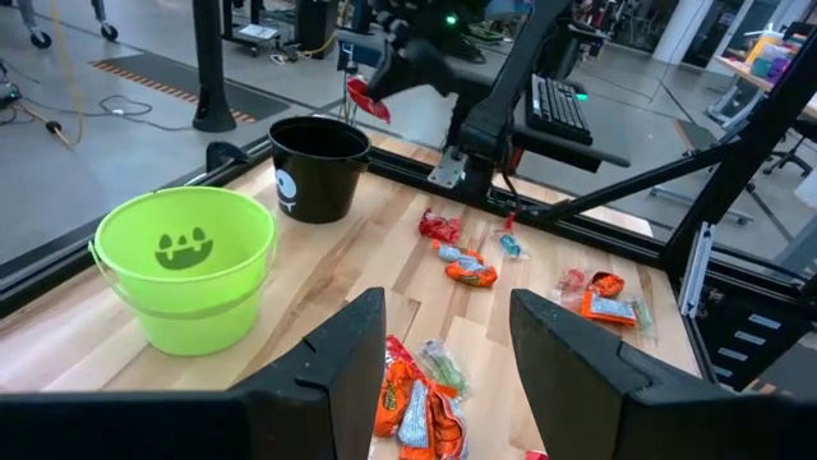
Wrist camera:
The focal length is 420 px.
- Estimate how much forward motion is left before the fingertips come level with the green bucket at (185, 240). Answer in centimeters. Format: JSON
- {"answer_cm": 32.4}
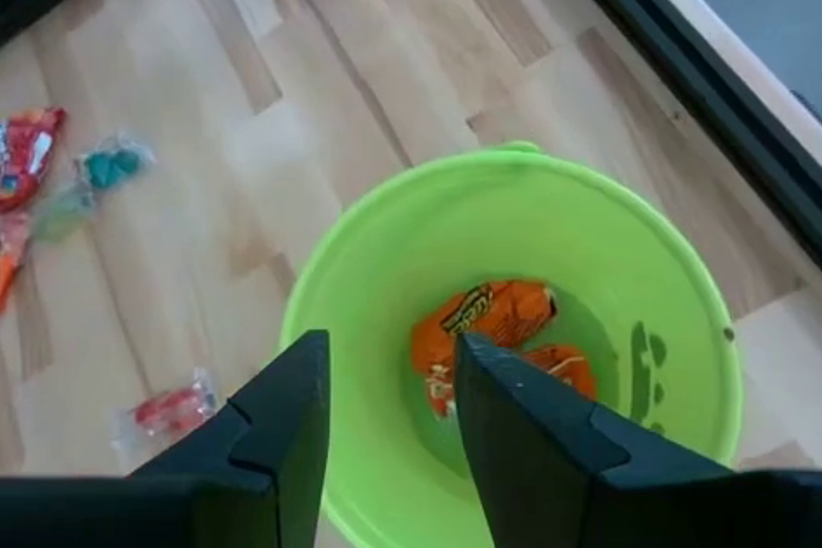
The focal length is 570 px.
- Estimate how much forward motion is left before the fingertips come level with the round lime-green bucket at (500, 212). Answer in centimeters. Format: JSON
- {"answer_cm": 12.8}
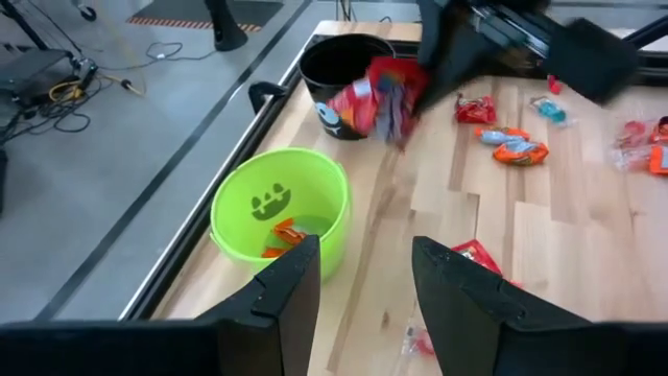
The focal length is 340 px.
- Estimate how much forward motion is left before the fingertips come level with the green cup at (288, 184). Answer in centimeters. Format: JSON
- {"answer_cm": 31.7}
